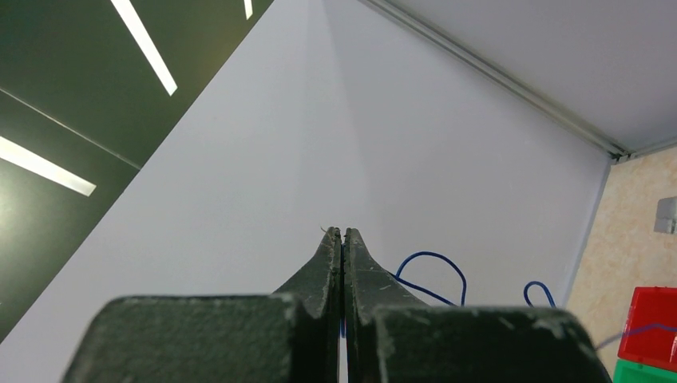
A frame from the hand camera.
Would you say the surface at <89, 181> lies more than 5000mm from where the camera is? No.
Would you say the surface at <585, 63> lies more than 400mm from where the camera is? Yes.
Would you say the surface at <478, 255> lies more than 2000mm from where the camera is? No.
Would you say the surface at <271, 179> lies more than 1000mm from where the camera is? No.
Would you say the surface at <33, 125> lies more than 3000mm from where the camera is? No.
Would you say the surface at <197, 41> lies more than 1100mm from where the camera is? Yes.
